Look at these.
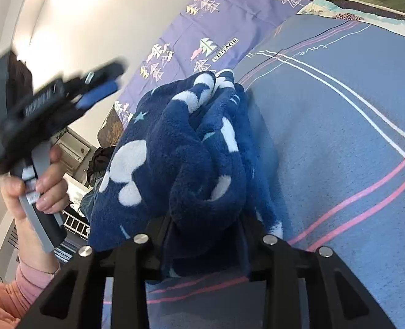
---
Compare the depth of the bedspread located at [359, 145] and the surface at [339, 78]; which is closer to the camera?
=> bedspread located at [359, 145]
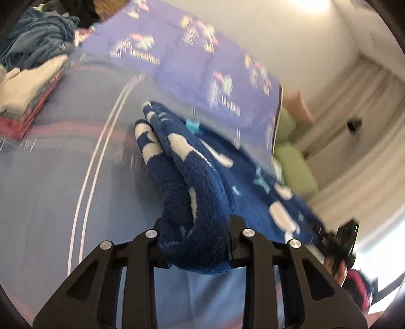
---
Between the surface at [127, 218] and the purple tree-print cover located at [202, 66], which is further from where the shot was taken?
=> purple tree-print cover located at [202, 66]
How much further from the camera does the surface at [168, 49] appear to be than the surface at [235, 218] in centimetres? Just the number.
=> 61.6
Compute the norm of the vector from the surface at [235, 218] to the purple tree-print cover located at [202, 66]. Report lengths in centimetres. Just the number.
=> 96.3
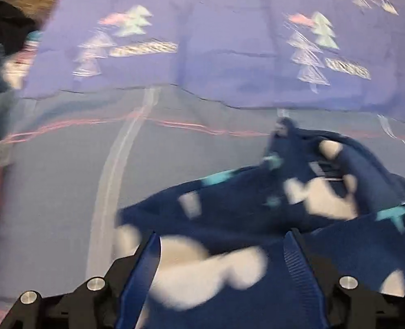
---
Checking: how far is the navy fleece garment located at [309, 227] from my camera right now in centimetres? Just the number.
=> 20.1
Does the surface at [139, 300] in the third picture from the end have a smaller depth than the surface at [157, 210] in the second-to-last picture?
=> yep
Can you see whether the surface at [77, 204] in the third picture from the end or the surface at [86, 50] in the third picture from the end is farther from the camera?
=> surface at [77, 204] in the third picture from the end
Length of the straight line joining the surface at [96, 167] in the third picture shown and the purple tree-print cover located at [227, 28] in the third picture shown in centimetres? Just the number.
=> 52.3
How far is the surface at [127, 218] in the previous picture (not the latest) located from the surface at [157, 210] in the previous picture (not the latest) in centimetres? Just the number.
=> 4.6
